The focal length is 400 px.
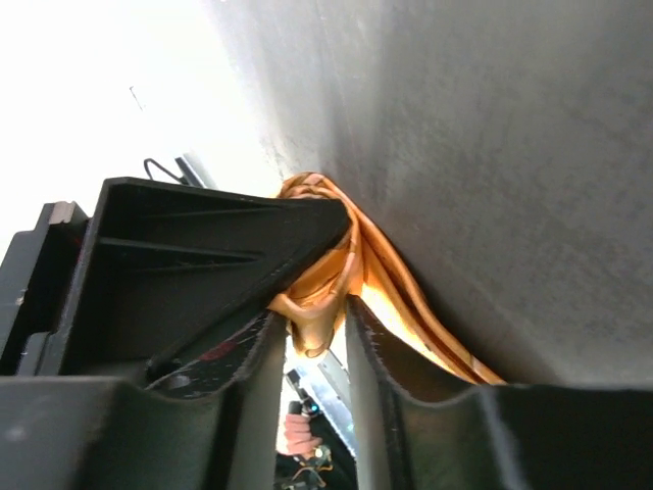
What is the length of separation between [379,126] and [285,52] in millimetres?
46

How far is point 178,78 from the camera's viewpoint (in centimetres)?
29.5

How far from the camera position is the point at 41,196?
2.389 ft

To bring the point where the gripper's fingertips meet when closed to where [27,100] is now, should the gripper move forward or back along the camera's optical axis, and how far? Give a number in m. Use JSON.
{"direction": "forward", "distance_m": 0.469}

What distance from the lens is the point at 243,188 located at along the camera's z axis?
1.026 ft

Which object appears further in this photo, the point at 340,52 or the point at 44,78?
the point at 44,78

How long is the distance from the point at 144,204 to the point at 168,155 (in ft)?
2.01

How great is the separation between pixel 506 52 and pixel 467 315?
0.08m

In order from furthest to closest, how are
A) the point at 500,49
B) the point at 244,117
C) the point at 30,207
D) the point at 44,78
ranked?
1. the point at 30,207
2. the point at 44,78
3. the point at 244,117
4. the point at 500,49

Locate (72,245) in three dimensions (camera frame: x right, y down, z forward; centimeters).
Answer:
(-8.1, -0.1, 12.7)

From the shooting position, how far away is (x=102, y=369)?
10.1 centimetres

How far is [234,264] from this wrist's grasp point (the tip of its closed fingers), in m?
0.04

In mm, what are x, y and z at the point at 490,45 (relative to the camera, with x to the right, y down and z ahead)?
(26, -32, 63)

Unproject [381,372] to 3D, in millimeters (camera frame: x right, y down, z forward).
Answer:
(11, 25, 80)

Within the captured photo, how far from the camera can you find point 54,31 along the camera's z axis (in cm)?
57.5

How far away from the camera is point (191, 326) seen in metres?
0.11

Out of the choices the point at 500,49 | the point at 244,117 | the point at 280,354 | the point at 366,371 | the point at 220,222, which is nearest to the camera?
the point at 500,49

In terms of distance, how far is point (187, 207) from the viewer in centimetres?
13.5

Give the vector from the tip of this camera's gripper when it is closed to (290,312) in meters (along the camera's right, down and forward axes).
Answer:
(-0.008, 0.000, -0.024)

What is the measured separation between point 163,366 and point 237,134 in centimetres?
16.4

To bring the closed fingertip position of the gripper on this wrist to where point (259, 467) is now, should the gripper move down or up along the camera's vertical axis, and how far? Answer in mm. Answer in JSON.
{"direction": "down", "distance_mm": 23}

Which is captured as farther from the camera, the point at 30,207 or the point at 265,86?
the point at 30,207

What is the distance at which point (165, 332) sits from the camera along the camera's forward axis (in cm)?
11.0

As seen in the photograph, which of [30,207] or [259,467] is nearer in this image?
[259,467]

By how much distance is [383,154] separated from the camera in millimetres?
108

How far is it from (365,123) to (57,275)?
10.1 centimetres

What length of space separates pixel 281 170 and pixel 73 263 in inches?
4.03
